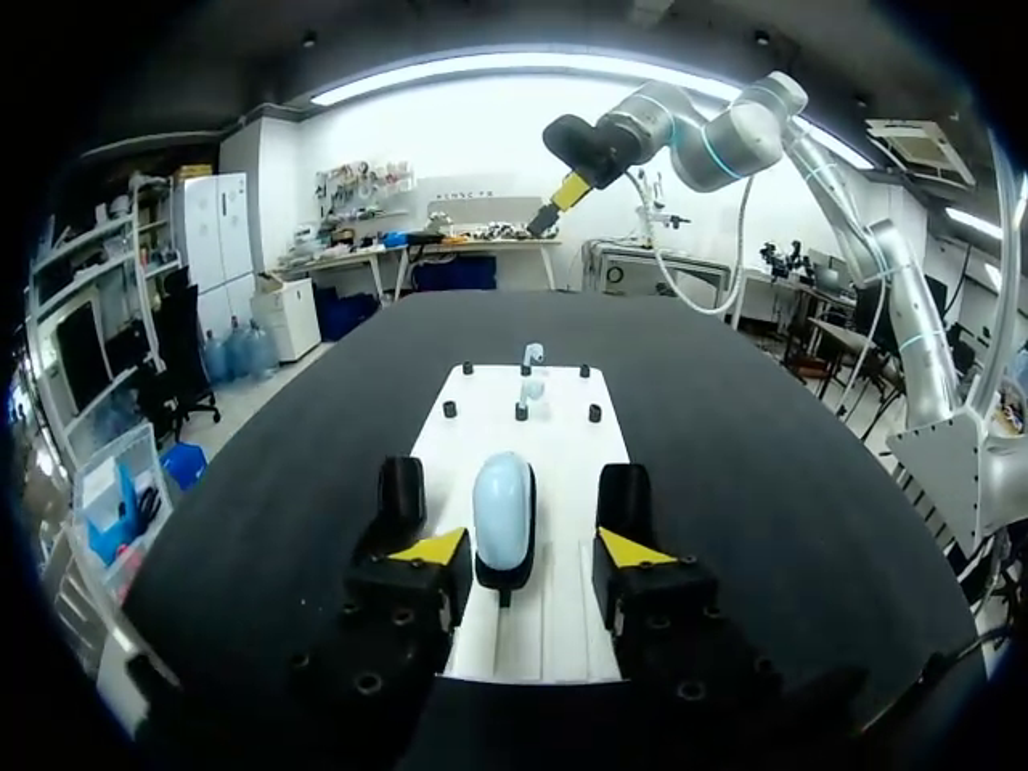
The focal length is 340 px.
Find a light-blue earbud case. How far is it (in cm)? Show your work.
Pixel: (501, 506)
Edge pixels: (474, 510), (529, 510)
Apparent span = 529 - 474 = 55 px
True span ≈ 2.3 cm
Depth = focal length · true span / apparent span = 340 · 2.3 / 55 = 14.2 cm
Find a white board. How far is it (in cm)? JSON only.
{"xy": [554, 603], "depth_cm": 14.4}
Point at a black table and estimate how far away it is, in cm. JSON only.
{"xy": [289, 482], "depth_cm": 20.9}
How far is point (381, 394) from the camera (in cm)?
32.8
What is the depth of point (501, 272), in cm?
285.1
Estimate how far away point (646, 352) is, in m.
0.434
